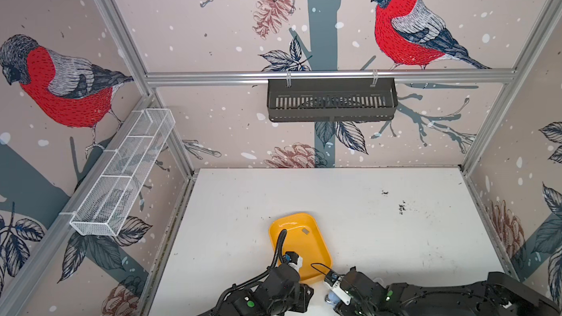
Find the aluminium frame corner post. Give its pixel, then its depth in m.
(109, 8), 0.777 m
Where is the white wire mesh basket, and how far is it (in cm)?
(104, 204), 72.6 cm
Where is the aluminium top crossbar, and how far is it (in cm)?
(138, 77), 92.6 cm
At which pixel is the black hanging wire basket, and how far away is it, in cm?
(330, 100), 105.8 cm
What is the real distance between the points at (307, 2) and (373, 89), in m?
0.32
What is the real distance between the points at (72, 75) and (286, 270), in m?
0.69
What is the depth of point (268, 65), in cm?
94.8
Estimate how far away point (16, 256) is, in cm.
56.1
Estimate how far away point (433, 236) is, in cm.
103.1
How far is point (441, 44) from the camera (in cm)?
89.3
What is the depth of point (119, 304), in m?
0.85
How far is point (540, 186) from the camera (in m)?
0.83
